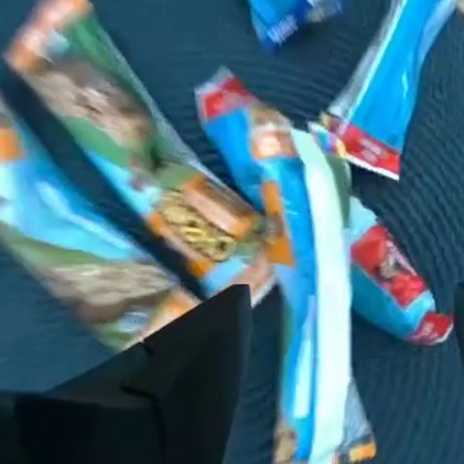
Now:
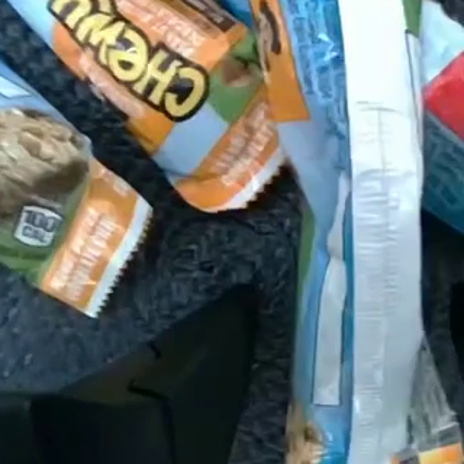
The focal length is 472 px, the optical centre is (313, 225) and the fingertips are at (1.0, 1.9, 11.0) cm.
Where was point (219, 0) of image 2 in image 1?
[242, 194]
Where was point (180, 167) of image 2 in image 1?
[215, 286]
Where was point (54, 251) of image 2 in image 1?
[141, 336]
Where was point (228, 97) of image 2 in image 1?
[246, 250]
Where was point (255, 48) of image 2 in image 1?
[263, 226]
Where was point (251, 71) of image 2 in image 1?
[260, 237]
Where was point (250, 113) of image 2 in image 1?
[257, 258]
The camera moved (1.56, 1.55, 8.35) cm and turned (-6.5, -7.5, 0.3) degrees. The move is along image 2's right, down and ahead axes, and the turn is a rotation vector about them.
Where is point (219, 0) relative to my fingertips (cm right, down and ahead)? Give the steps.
Match in image 1: (242, 194)
Lens distortion: small
Corrected for the turn = (242, 194) rotated by (6.5, 7.5, -0.3) degrees = (304, 140)
Shift in y = 140 - 0 = 140 px
Pixels from centre = 140 - 225 = -85 px
Depth = (focal length * move down - pixels from centre * move ahead) / shift = (472 * 1.55 - (-85) * 8.35) / 140 = (731.6 - (-709.75)) / 140 = 1441.35 / 140 = 10.3 cm
Right of the camera = (x - centre x) * depth / focal length = (219 - 313) * 10.3 / 472 = -2.1 cm
Down from the camera = (y - centre y) * depth / focal length = (0 - 225) * 10.3 / 472 = -4.9 cm
Offset = (right, down, depth) - fingertips = (-2.1, -4.9, 10.3) - (1.0, 1.9, 11.0) = (-3.1, -6.8, -0.7) cm
Would the fingertips close on that exact spot? no
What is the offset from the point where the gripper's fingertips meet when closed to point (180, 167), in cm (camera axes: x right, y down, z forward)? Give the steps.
Match in image 1: (215, 286)
Lens distortion: small
Corrected for the turn = (215, 286) rotated by (6.5, 7.5, -0.3) degrees = (279, 232)
Shift in x = 279 - 180 = 99 px
Pixels from centre = 279 - 313 = -34 px
Depth = (focal length * move right - pixels from centre * move ahead) / shift = (472 * 1.56 - (-34) * 8.35) / 99 = (736.32 - (-283.9)) / 99 = 1020.22 / 99 = 10.3 cm
Right of the camera = (x - centre x) * depth / focal length = (180 - 313) * 10.3 / 472 = -2.9 cm
Down from the camera = (y - centre y) * depth / focal length = (167 - 225) * 10.3 / 472 = -1.3 cm
Offset = (right, down, depth) - fingertips = (-2.9, -1.3, 10.3) - (1.0, 1.9, 11.0) = (-3.9, -3.2, -0.7) cm
Would the fingertips close on that exact spot? no
